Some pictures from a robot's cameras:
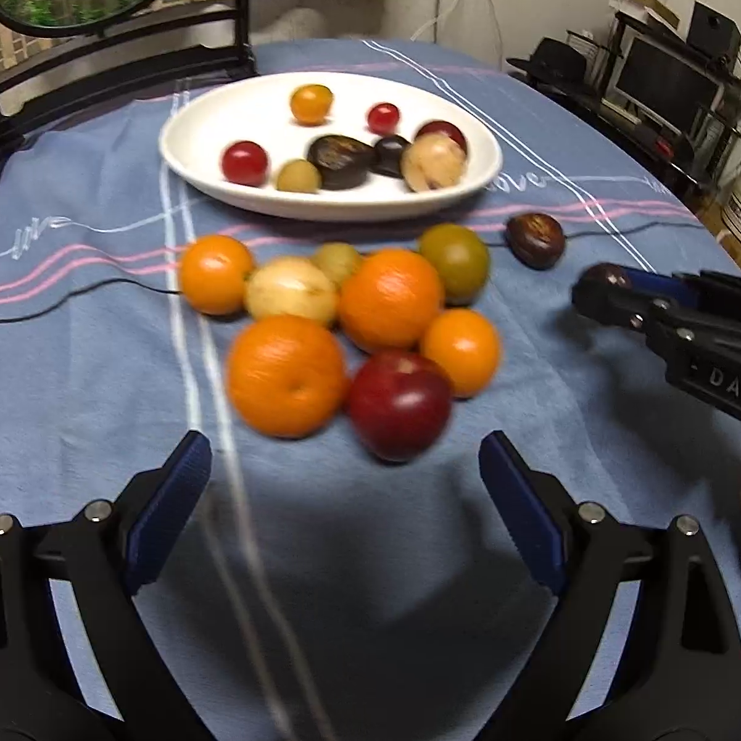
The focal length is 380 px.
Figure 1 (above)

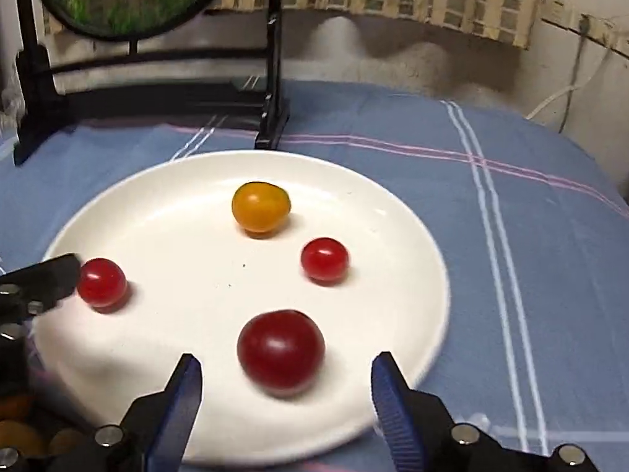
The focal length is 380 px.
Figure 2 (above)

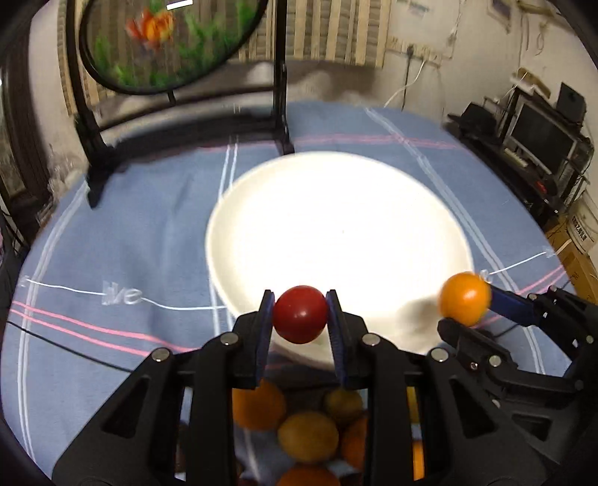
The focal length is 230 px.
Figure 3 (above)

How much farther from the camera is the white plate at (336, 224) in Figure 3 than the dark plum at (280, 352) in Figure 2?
78 millimetres
